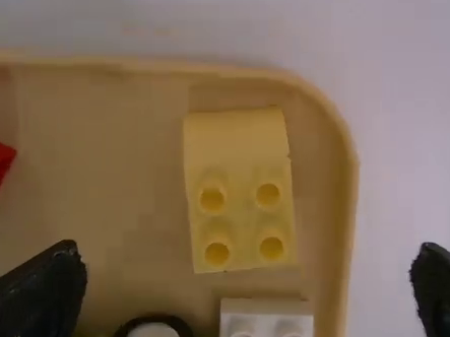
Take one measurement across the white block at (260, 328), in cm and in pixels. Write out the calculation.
Physical span ≈ 3.2 cm
Edge pixels: (219, 328), (313, 328)
Span in the image = 313 - 219 = 94 px
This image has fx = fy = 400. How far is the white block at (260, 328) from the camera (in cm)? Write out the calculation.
Distance = focal length · physical span / span in the image = 400 · 3.2 / 94 = 13.6 cm
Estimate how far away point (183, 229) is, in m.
0.140
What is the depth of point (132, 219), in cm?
14.0
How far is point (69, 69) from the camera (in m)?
0.134
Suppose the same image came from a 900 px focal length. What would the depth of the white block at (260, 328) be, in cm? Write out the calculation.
Distance = focal length · physical span / span in the image = 900 · 3.2 / 94 = 30.6 cm
